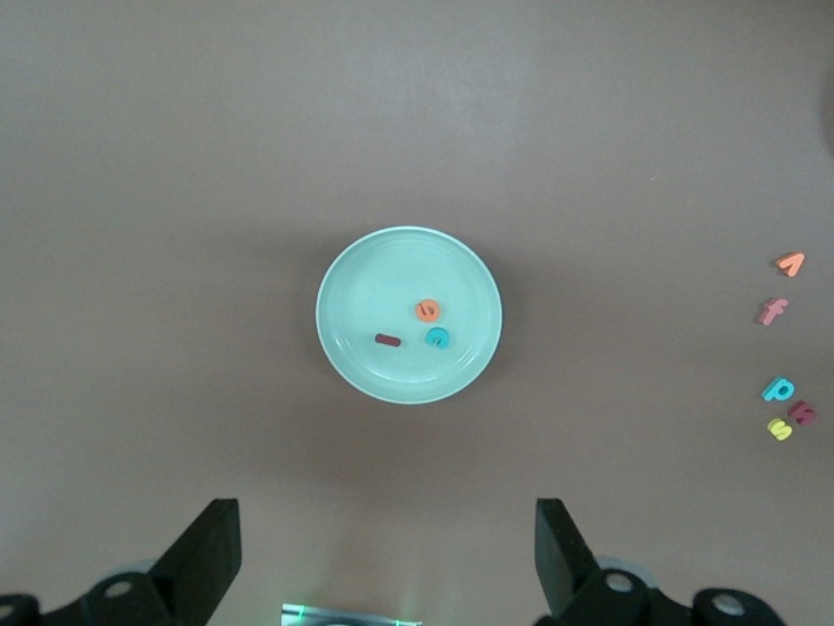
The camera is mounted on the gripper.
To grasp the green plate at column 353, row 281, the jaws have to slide left.
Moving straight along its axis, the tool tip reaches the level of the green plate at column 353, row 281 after 39 cm.
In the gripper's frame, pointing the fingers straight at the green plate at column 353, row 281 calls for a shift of 6 cm left and 7 cm up.
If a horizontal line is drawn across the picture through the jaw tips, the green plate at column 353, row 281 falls above it.
